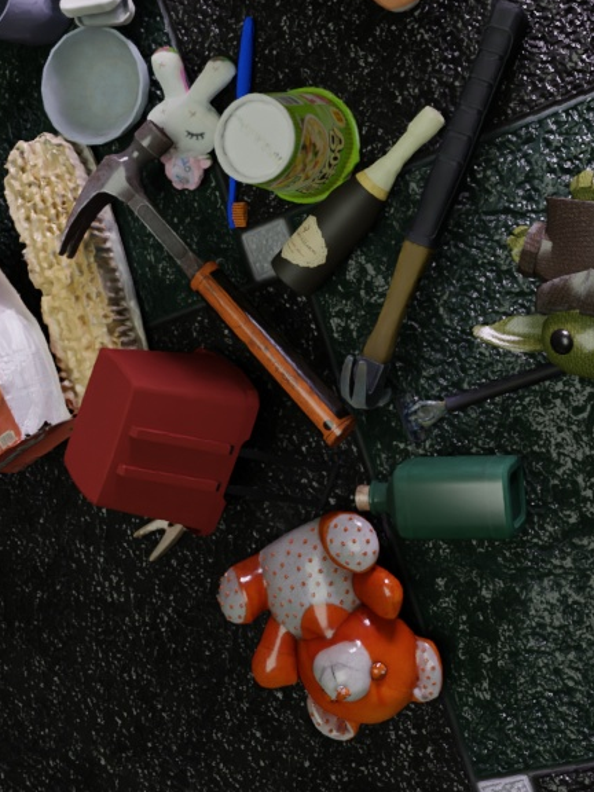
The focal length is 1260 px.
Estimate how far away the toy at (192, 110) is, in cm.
110.4
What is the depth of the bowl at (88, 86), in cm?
113.9
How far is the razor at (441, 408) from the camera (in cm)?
100.9
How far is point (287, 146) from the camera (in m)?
0.979
